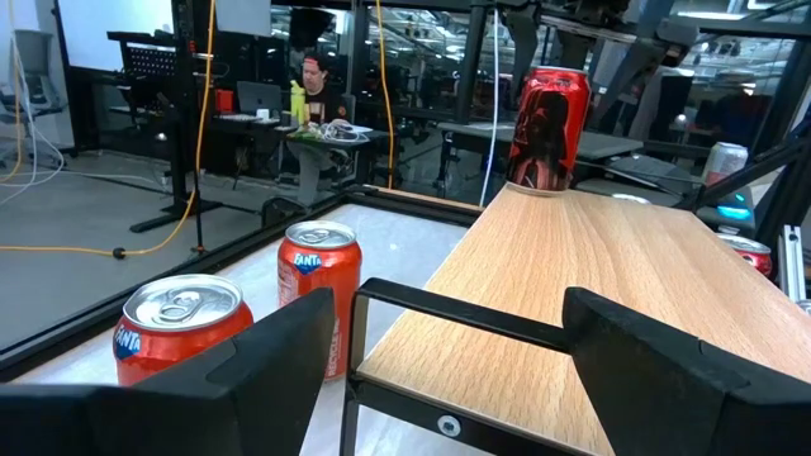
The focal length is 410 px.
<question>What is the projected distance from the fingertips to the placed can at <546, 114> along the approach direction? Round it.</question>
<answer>31 centimetres</answer>
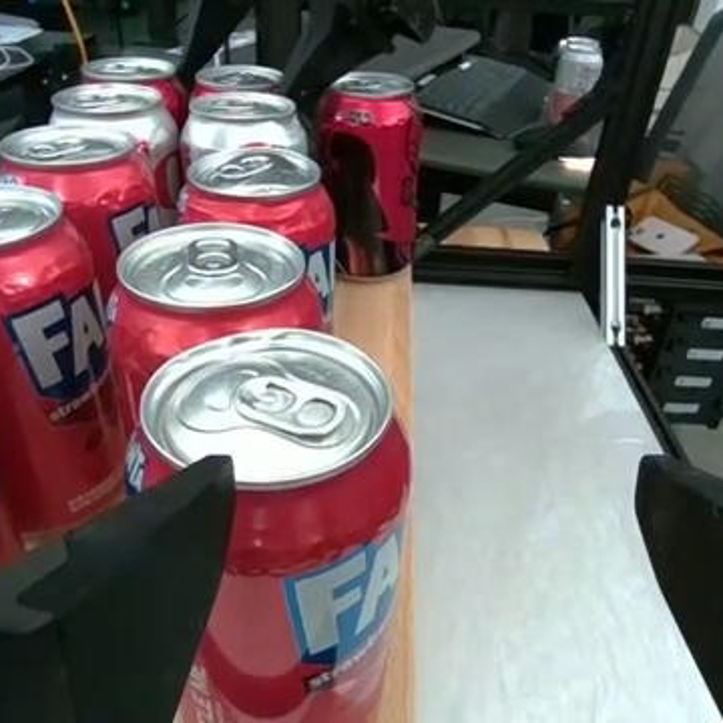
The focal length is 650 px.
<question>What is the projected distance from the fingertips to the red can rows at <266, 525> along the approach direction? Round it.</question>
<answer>1 centimetre</answer>
